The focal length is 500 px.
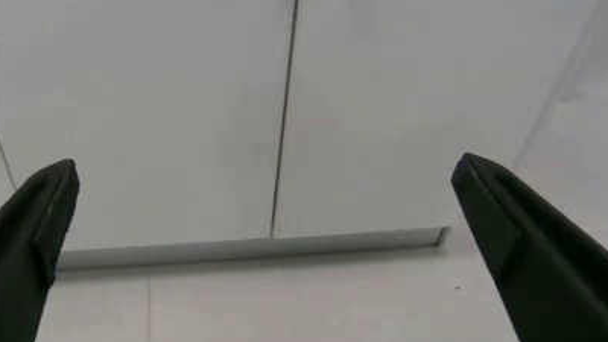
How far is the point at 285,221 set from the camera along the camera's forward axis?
2.684 ft

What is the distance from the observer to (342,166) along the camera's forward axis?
0.763m

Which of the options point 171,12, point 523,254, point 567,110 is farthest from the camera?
point 567,110

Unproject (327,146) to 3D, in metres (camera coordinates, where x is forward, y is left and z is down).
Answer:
(0.736, -0.032, -0.034)

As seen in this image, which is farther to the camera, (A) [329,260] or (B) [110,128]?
(A) [329,260]

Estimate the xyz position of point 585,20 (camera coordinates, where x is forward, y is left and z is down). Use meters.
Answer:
(0.702, -0.353, -0.189)

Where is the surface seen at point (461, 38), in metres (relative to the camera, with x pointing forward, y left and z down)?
(0.677, -0.195, -0.165)

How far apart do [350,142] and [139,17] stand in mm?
334

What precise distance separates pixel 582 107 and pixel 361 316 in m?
1.008

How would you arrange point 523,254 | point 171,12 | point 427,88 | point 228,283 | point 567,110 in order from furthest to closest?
point 567,110 > point 228,283 > point 427,88 > point 171,12 > point 523,254

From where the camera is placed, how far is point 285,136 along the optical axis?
2.339 feet

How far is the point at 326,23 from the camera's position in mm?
621

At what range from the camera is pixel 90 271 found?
0.862m

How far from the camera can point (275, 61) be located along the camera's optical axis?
659 mm

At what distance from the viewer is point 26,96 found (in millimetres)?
600

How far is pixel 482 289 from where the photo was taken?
3.145ft

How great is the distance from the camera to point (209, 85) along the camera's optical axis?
65.2 centimetres

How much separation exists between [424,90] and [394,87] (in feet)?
0.147

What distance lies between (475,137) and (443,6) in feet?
0.714

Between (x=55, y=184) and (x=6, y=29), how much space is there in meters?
0.552

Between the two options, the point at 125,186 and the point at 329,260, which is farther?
the point at 329,260

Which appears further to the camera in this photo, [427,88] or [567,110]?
[567,110]

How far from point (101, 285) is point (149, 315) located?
0.113 meters
